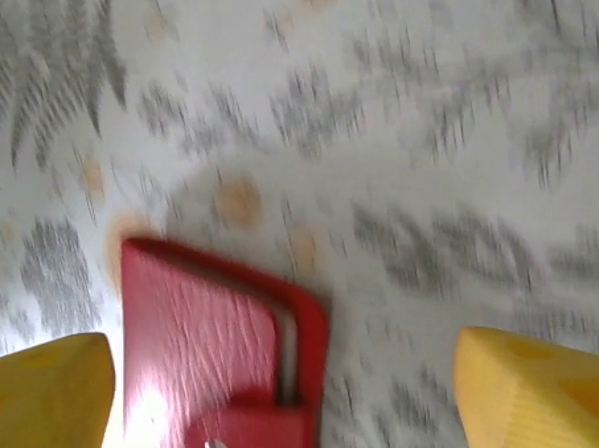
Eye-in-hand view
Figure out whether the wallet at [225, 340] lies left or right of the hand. Left.
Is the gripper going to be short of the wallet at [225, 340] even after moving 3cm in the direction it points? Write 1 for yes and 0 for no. 1
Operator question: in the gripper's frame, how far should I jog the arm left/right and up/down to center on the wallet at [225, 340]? 1.6cm to the left, 4.3cm down.
